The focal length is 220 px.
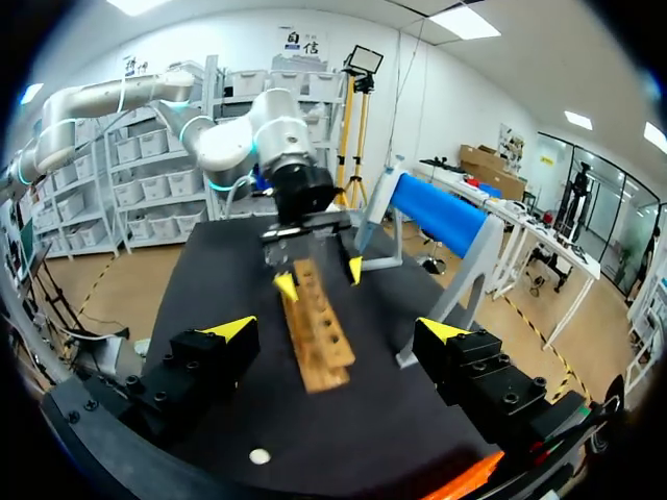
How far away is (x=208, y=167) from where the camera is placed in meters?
0.312

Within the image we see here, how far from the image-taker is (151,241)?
5.507 feet

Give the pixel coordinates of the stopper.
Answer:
[257,454]

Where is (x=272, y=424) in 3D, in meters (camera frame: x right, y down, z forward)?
(-0.093, 0.257, 0.222)

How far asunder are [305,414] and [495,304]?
1911 millimetres

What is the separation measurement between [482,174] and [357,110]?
6.572 ft

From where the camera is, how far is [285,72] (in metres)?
1.369

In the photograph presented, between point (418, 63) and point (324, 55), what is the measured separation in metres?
1.270

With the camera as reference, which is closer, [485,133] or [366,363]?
[366,363]

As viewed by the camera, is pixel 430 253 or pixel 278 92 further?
pixel 430 253

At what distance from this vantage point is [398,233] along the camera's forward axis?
544mm

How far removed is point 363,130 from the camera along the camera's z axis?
1935mm

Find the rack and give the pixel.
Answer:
(315, 333)

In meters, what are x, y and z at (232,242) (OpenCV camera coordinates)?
(-0.331, -0.003, 0.638)

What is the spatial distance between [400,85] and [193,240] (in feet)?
9.061

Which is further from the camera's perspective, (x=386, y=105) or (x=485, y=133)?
(x=485, y=133)

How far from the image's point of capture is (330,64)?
1.810m

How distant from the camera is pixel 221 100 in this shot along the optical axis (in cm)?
131.6

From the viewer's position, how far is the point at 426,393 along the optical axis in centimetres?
27.6
